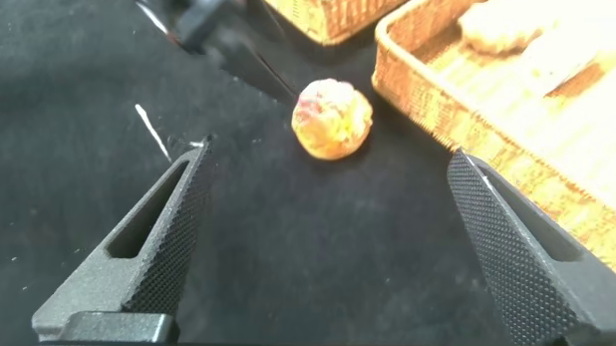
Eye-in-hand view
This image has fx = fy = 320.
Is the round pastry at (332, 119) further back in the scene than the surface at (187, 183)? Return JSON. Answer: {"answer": true}
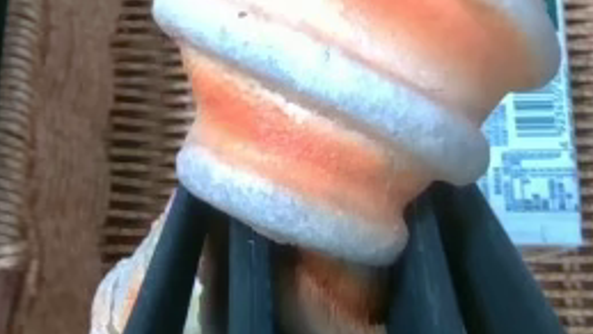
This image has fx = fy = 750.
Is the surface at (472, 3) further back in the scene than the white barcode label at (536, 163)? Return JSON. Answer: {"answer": false}
